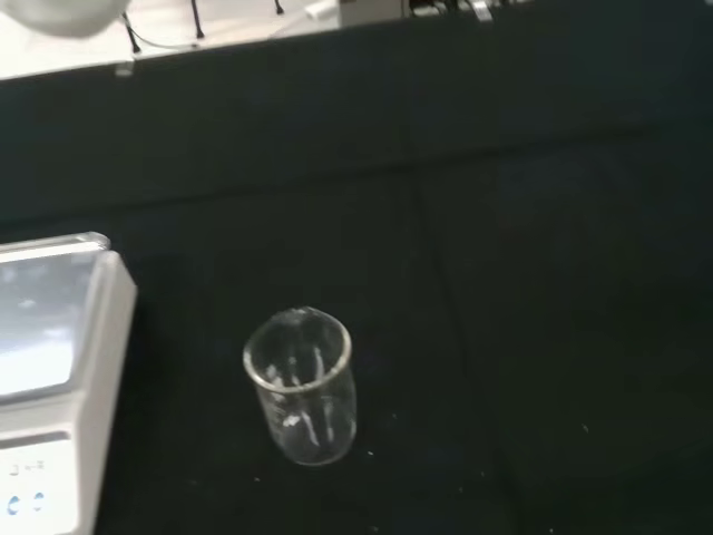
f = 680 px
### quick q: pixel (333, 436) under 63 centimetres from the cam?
Yep.

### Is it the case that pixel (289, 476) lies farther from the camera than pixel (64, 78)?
Nope.

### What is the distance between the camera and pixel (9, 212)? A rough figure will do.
Around 72 centimetres.

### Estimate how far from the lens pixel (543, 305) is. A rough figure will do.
Around 57 centimetres.

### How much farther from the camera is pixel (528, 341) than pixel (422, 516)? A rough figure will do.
Around 9 centimetres.

